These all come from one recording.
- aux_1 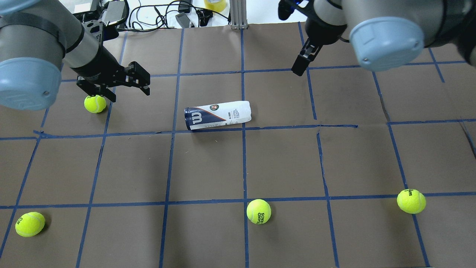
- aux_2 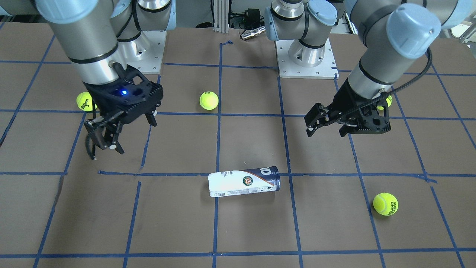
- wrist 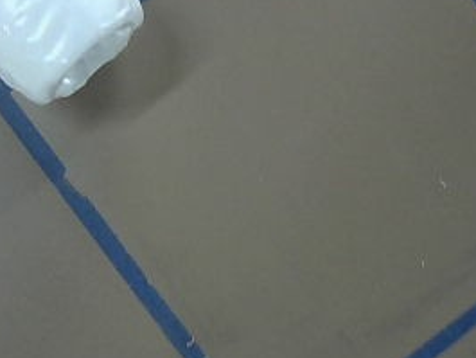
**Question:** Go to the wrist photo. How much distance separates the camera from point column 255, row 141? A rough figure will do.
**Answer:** about 44cm

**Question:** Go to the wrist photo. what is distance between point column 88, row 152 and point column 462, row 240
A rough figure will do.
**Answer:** about 20cm

